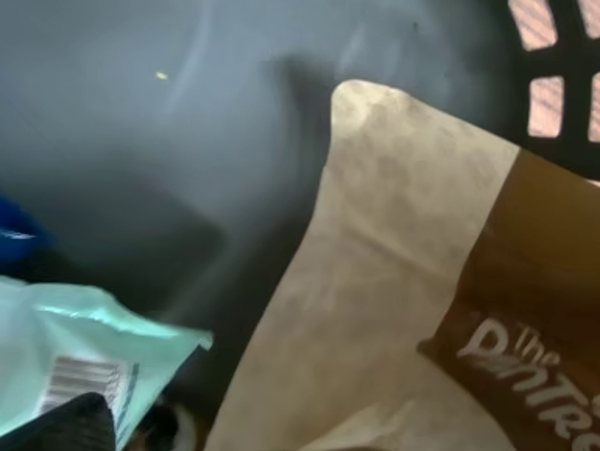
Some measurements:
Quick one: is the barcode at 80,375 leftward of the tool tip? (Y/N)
Y

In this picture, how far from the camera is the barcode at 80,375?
11.0 centimetres

